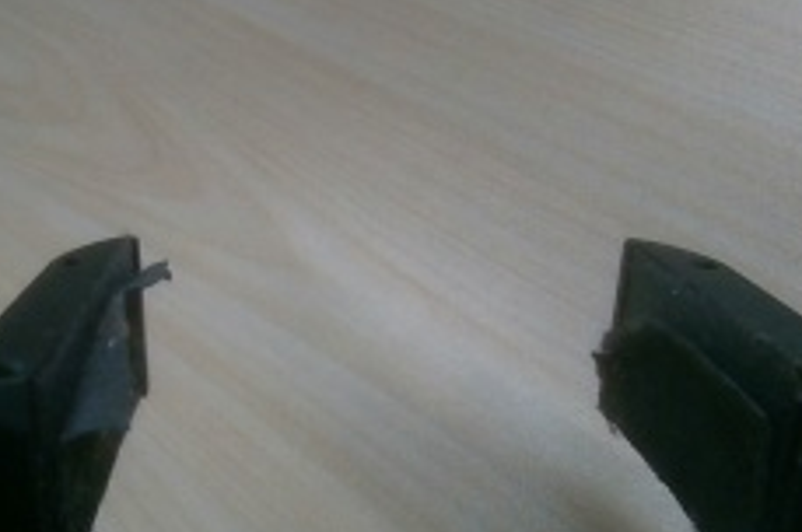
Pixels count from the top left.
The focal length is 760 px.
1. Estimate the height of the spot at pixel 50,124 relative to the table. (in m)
Approximately 0.00 m
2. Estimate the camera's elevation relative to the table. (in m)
Approximately 0.13 m
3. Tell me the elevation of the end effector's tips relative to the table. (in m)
Approximately 0.03 m
